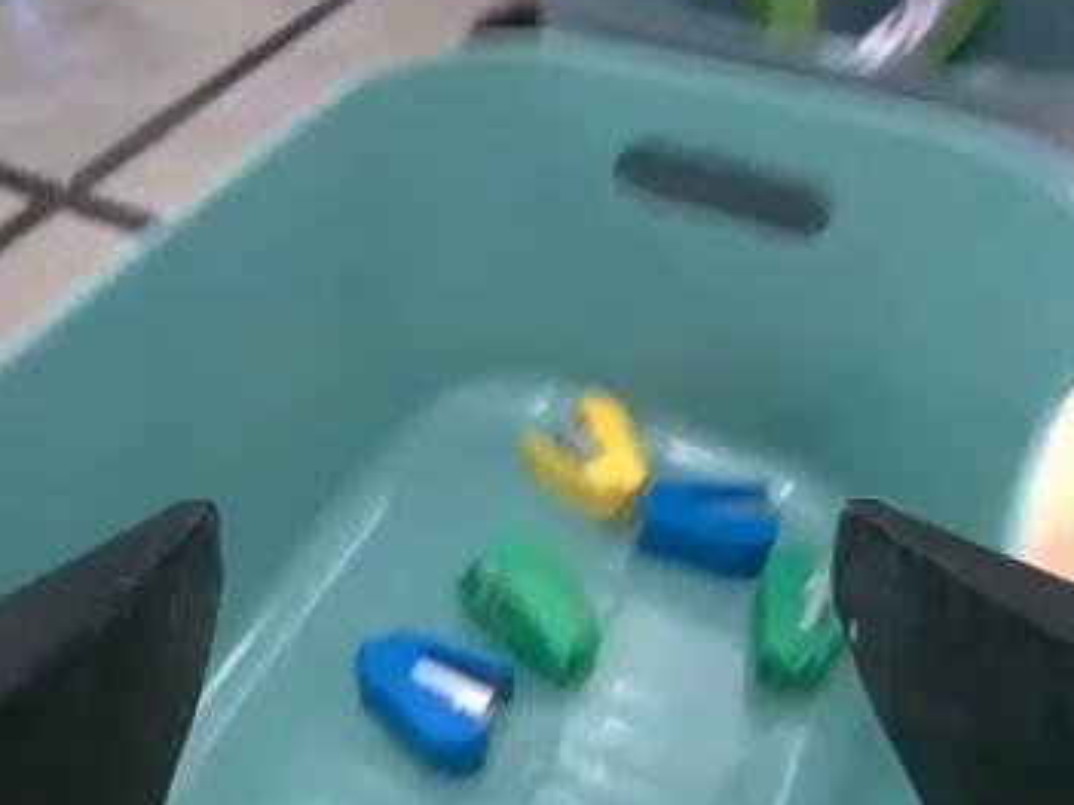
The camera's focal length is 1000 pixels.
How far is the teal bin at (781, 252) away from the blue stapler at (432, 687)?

148 mm

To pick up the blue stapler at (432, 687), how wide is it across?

35 mm

